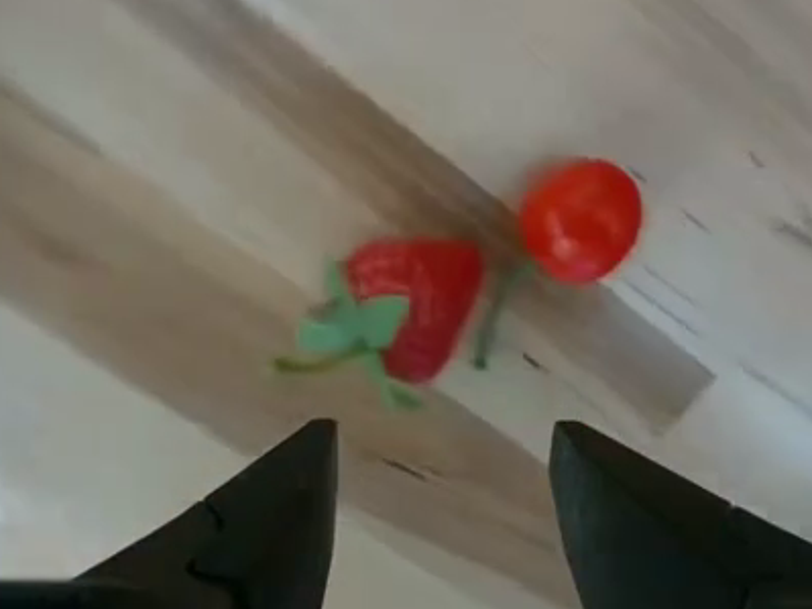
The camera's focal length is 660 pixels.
How much space is there between your fingertips and the toy strawberry @ (414, 316)?
A. 2.3cm
B. 4.9cm
C. 10.5cm
B
